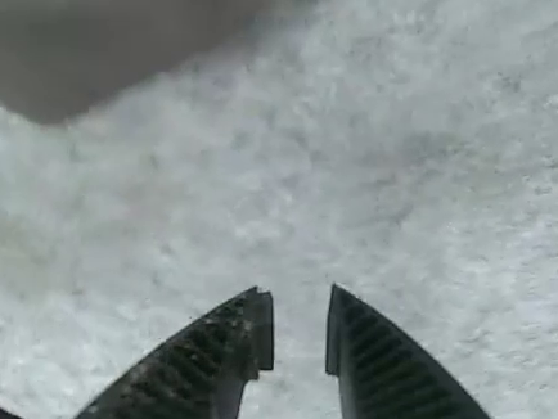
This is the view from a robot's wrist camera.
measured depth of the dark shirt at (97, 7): 14 centimetres.
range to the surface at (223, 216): 17 centimetres.
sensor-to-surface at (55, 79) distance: 15 centimetres.
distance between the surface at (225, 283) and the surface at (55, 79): 8 centimetres.
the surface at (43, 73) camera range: 15 centimetres.
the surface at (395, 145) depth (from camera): 15 centimetres.
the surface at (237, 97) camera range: 15 centimetres.
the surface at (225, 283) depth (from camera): 19 centimetres.
